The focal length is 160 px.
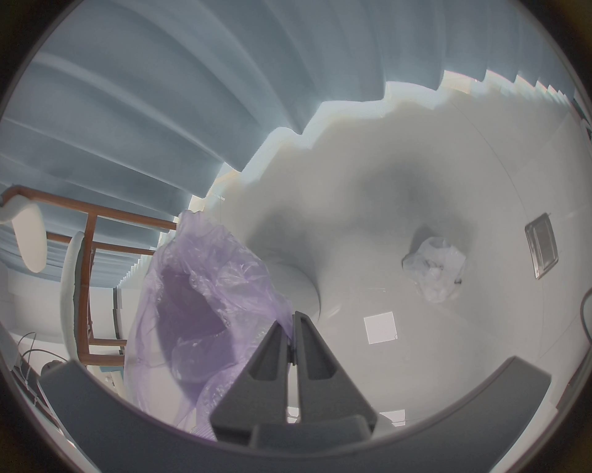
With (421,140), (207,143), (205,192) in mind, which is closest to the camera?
(421,140)

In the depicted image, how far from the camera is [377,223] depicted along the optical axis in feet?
0.953

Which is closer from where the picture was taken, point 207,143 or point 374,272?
point 374,272

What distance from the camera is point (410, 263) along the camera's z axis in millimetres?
235

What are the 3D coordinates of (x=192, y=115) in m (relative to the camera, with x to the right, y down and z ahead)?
(-0.230, -0.271, 0.265)

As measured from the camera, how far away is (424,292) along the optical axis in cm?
21.5

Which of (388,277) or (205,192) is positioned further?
(205,192)

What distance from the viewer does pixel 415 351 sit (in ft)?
0.663

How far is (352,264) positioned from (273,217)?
22.2 centimetres

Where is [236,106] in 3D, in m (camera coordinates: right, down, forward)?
(-0.148, -0.330, 0.320)

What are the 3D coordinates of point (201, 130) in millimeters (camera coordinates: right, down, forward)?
(-222, -251, 301)

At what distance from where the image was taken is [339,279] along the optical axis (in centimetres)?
30.7

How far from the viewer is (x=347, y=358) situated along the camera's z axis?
25.7 cm

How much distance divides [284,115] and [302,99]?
2.29 inches

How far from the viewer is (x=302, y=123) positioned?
1.164 ft

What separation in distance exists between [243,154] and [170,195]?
348 mm

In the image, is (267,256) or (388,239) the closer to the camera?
(388,239)

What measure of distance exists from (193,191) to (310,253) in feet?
1.483

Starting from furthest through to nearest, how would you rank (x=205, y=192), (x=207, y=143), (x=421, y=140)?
(x=205, y=192), (x=207, y=143), (x=421, y=140)

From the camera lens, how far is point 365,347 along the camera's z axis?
247 millimetres

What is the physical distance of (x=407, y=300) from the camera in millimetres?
235

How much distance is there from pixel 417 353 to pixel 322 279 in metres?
0.235

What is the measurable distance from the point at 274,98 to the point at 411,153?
0.314m
